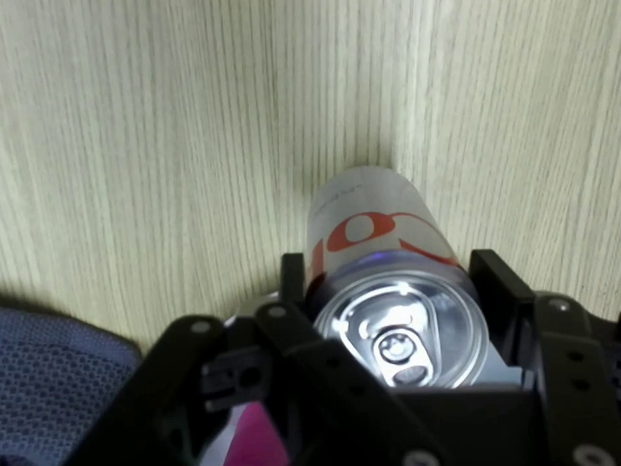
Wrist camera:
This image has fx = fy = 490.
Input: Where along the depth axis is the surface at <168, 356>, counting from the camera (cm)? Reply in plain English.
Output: The estimated depth of the surface at <168, 356> from the camera is 10.5 cm.
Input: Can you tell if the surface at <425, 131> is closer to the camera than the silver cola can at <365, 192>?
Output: no
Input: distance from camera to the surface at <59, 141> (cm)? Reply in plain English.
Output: The camera is separated from the surface at <59, 141> by 25.8 cm.
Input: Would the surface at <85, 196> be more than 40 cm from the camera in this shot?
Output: no
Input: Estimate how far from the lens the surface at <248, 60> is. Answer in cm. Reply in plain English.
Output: The surface at <248, 60> has a depth from the camera of 24.5 cm.
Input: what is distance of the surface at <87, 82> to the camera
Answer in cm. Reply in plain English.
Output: The camera is separated from the surface at <87, 82> by 24.7 cm.
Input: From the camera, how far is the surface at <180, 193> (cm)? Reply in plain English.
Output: From the viewpoint of this photo, the surface at <180, 193> is 27.2 cm away.
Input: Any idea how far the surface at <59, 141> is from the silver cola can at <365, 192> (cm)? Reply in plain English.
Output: Between the surface at <59, 141> and the silver cola can at <365, 192>, the distance is 17.1 cm.
